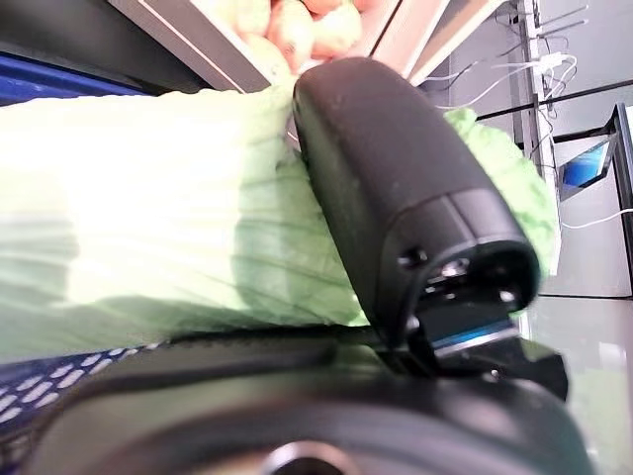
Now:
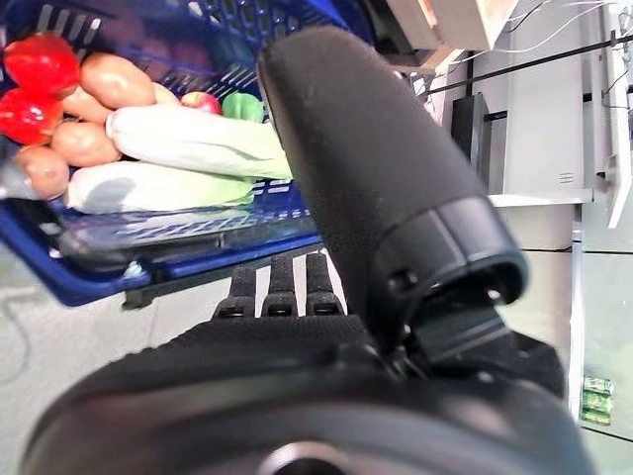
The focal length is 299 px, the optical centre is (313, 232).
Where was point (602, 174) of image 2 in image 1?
hidden
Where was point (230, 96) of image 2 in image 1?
hidden
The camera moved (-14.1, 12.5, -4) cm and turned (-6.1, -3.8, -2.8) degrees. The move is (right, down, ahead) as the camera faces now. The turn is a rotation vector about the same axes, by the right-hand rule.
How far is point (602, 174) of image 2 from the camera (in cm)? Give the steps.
Match in image 1: hidden, so can't triangulate
Depth ≈ 99.3 cm
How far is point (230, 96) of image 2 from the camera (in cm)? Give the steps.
Match in image 1: hidden, so can't triangulate
Depth ≈ 49.4 cm
